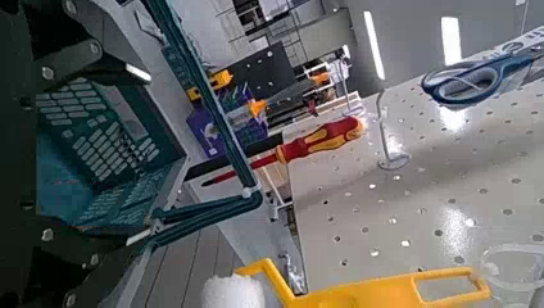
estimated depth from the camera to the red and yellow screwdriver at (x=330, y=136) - 30cm
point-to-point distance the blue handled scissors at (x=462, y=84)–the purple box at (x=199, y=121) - 245cm
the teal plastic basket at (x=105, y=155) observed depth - 39cm
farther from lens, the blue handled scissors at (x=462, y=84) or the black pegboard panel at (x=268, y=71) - the black pegboard panel
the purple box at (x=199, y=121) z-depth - 255cm
